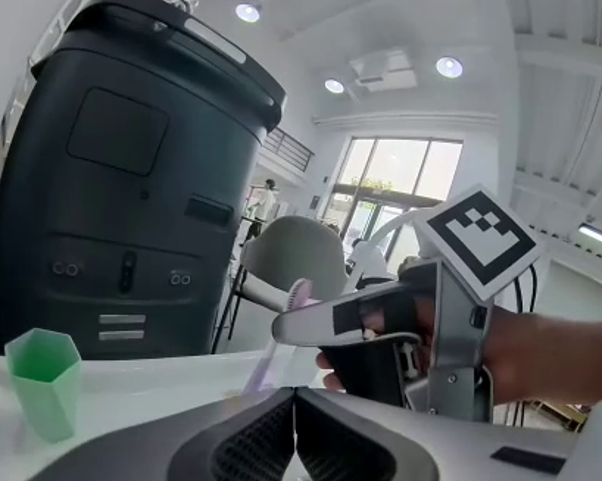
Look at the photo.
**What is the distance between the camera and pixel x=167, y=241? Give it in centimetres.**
40.9 centimetres

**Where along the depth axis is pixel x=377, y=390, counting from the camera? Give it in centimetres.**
12.9 centimetres

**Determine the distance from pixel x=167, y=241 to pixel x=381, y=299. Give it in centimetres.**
42.6 centimetres

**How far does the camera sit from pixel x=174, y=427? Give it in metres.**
0.050 metres

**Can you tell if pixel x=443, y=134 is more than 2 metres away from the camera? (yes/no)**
yes

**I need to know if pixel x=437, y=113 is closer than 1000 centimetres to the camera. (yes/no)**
yes

